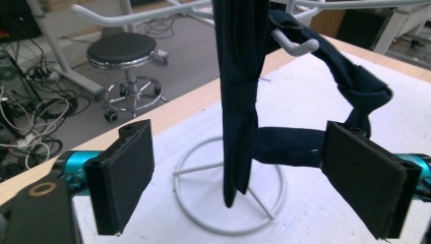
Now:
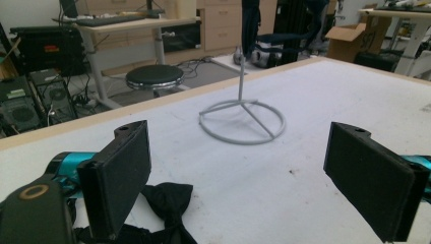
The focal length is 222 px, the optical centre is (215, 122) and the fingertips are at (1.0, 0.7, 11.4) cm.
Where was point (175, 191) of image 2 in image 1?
out of view
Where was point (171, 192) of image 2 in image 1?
out of view
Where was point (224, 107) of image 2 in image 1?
[202, 167]
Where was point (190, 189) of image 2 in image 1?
out of view
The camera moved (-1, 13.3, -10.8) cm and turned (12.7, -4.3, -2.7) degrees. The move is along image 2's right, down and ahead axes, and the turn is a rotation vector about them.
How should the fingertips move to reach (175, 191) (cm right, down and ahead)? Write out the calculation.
Same point in image 1: out of view, so can't triangulate
Estimated depth ~ 21.7 cm
Right of the camera ~ -4.0 cm
Down from the camera ~ 6.9 cm
Offset = (right, down, depth) - fingertips = (-4.0, 6.9, 21.7) - (1.0, 0.7, 11.4) = (-5.0, 6.2, 10.3) cm
Between the fingers? no
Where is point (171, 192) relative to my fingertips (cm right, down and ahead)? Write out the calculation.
Same point in image 1: out of view, so can't triangulate
Estimated depth ~ 21.4 cm
Right of the camera ~ -4.3 cm
Down from the camera ~ 6.9 cm
Offset = (right, down, depth) - fingertips = (-4.3, 6.9, 21.4) - (1.0, 0.7, 11.4) = (-5.3, 6.2, 10.0) cm
Between the fingers? no
